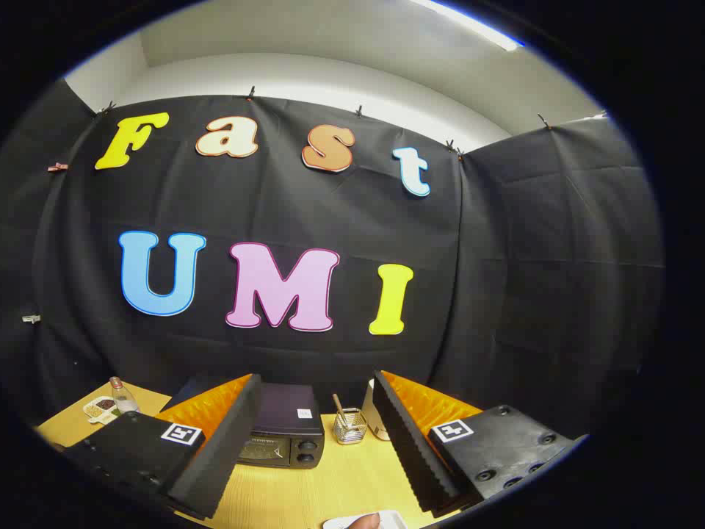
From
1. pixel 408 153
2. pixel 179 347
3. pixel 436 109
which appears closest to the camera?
pixel 179 347

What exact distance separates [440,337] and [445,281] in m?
0.292

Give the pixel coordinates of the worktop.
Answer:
(299,492)

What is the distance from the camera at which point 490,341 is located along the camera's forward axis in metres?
0.866

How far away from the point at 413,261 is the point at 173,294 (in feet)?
3.020

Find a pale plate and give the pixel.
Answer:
(391, 522)

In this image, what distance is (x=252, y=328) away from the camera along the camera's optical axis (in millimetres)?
717

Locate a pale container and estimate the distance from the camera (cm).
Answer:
(374,420), 58.9 cm

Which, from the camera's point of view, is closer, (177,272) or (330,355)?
(177,272)

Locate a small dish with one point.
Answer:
[100,405]

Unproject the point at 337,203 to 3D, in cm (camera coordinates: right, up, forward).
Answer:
(-5.3, 26.9, 89.1)

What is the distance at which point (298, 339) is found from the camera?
768 mm

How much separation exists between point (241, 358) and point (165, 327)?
11.69 inches

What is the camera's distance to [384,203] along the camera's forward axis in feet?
3.192

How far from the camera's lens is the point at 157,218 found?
0.627 metres

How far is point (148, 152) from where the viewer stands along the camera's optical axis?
0.617m

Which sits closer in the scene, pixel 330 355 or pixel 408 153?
pixel 330 355

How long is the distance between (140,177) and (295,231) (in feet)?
2.302

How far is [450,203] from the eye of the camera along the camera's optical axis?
1.134m

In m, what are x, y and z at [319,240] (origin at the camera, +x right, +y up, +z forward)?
(-0.114, 0.097, 0.841)

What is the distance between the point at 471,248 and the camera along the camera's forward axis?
1.063m
